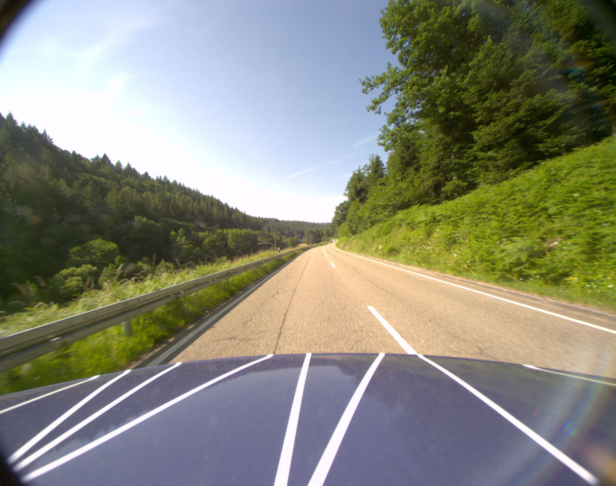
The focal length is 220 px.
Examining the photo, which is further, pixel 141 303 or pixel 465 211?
pixel 465 211

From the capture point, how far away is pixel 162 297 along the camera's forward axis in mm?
4900

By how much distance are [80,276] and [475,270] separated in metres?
103

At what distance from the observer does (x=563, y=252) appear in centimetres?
609

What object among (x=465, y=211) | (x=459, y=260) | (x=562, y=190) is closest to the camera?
(x=562, y=190)

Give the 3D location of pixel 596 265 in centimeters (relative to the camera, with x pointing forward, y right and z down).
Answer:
(507, 673, 48)

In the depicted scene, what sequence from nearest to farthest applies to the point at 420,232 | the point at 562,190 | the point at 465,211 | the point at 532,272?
the point at 532,272 < the point at 562,190 < the point at 465,211 < the point at 420,232

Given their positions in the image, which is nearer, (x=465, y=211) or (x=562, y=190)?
(x=562, y=190)

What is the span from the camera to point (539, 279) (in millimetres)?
5614

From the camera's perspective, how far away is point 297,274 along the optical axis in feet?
38.6

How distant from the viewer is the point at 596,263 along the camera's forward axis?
5011mm

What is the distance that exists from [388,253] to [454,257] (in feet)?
23.7

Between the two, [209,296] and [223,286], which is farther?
[223,286]

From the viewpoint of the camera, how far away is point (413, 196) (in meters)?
27.6

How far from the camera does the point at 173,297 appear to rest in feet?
14.6

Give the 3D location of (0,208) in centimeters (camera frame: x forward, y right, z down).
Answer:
(7570, -10794, -1285)

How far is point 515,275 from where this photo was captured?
6606 mm

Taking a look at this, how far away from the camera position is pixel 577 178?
7161 millimetres

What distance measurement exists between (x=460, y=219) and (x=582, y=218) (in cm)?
505

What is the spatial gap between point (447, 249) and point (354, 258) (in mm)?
10126

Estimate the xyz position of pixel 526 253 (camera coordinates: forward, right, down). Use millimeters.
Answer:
(6229, 6249, 240)

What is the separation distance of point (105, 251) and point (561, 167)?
110518 mm

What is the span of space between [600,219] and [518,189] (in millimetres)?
4416
